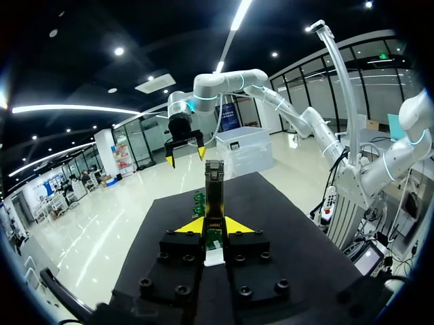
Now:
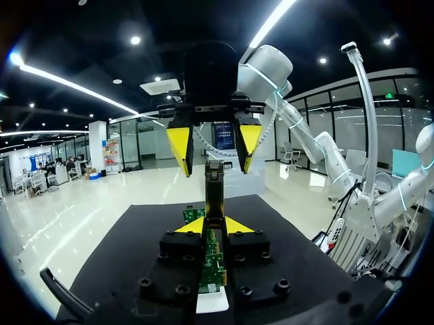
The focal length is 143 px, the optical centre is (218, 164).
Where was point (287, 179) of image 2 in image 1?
[297, 148]
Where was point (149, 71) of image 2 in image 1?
[141, 72]
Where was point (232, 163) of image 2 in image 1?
[238, 142]
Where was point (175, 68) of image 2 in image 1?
[166, 63]
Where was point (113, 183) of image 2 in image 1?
[130, 183]
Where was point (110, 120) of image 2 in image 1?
[114, 125]
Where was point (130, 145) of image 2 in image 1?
[139, 144]
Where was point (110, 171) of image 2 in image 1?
[125, 173]
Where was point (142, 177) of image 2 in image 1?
[157, 171]
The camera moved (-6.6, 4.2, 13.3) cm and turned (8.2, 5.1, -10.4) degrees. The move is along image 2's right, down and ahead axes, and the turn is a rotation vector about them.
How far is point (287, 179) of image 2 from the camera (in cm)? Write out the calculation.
In image 1: (297, 148)
Lens distortion: too large to triangulate
Depth by eye ≈ 352.9 cm
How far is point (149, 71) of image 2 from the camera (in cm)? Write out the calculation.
In image 1: (141, 72)
Lens distortion: too large to triangulate
Depth by eye ≈ 236.9 cm
